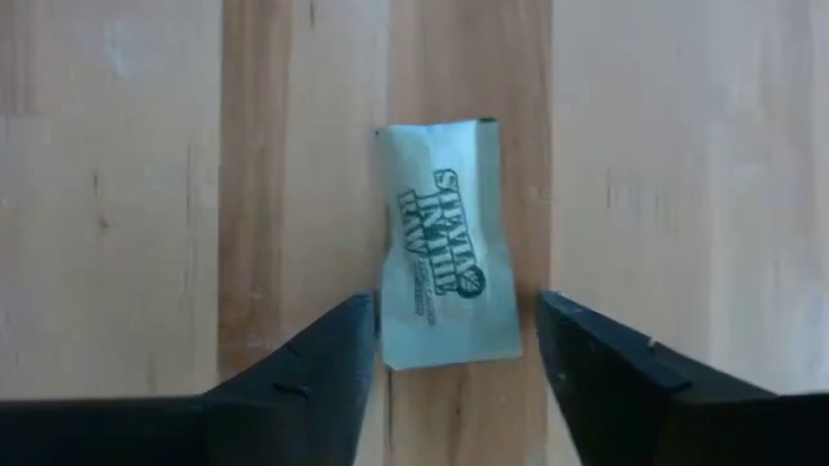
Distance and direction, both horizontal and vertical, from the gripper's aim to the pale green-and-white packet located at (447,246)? Getting the TCP in line with the pale green-and-white packet located at (447,246) takes 0.4 cm left and 1.6 cm up.
